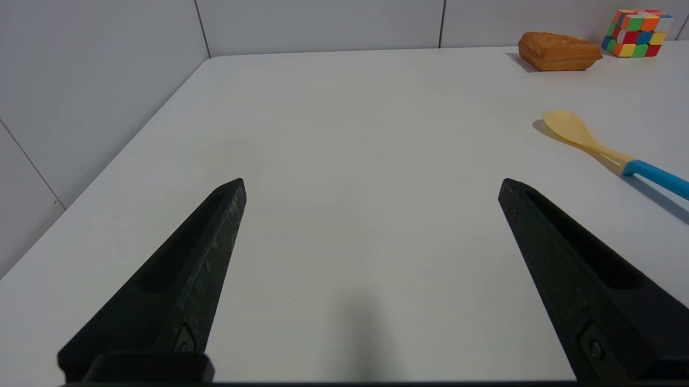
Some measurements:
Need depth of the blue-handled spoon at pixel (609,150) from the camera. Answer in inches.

Maybe 12.5 inches.

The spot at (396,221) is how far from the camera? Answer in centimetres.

26.2 centimetres, roughly.

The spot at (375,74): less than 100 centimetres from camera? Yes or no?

Yes.

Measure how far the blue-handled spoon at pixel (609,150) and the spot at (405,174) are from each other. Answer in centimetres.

Straight line: 19.2 centimetres.

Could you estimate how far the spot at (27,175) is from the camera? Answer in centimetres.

That's 26.1 centimetres.

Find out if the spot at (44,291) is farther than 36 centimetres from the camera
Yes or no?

No.

